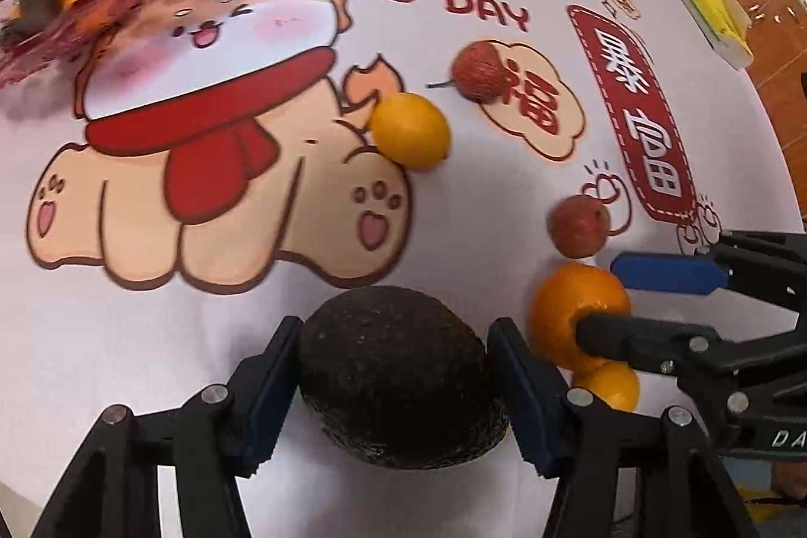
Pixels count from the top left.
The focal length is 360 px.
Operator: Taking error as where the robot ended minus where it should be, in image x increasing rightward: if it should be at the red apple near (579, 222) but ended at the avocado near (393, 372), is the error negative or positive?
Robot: negative
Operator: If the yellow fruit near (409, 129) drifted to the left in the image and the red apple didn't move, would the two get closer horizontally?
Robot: no
